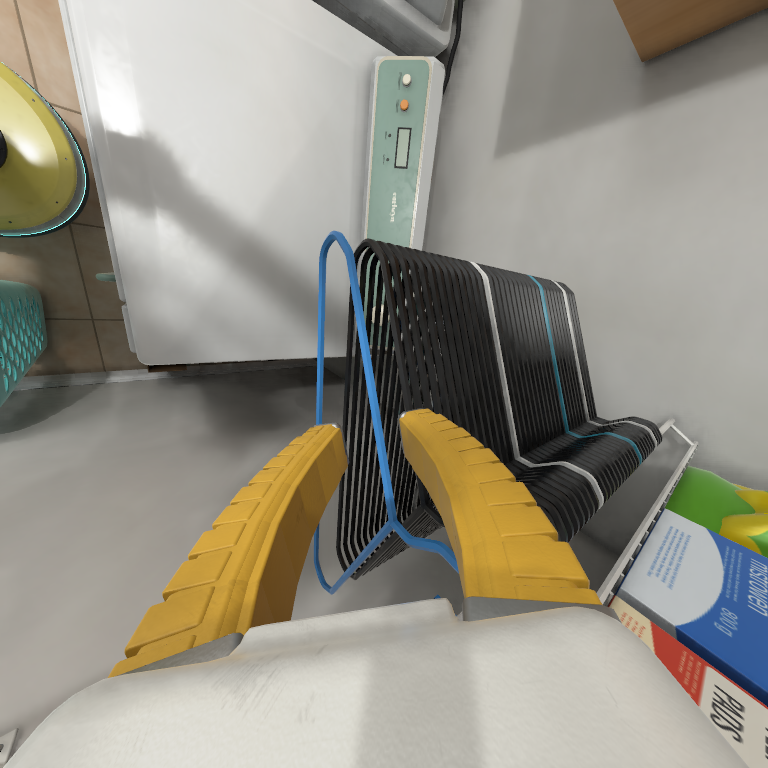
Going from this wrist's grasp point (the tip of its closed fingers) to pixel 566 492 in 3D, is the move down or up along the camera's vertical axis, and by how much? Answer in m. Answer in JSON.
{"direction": "down", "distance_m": 0.057}

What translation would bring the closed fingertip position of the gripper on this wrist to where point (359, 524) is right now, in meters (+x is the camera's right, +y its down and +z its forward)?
(-0.029, 0.171, 0.236)

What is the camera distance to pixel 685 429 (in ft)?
1.536

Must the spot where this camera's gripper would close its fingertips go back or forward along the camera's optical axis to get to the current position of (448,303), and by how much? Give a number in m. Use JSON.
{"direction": "forward", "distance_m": 0.113}

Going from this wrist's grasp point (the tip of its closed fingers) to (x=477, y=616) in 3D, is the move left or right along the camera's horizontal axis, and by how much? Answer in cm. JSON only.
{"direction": "right", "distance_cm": 2.3}

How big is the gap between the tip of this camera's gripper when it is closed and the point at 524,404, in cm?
24.1

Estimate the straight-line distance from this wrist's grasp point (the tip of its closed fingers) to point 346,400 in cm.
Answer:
15.6

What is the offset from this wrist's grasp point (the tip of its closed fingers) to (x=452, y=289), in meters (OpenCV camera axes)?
(0.076, -0.130, 0.112)

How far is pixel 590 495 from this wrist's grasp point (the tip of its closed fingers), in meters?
0.216

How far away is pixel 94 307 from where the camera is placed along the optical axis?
3.701ft

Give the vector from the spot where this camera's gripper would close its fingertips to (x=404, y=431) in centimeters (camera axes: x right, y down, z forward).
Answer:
(1.8, -0.8, -1.2)

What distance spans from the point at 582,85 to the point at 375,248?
2.181ft

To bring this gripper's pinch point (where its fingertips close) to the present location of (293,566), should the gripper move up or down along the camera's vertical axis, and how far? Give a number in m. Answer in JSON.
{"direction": "down", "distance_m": 0.027}

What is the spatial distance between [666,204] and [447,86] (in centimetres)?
67.6

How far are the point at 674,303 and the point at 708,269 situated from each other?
0.058m

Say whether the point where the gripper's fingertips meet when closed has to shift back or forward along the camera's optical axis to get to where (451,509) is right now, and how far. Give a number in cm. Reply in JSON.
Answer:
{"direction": "back", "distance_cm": 8.3}

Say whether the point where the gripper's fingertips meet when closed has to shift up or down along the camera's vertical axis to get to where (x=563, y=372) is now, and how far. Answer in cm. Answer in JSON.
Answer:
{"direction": "up", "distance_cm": 5.1}

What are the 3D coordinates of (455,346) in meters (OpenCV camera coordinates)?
(0.072, -0.038, 0.278)

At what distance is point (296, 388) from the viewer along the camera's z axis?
127.6 centimetres

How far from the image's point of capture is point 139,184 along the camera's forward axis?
488mm
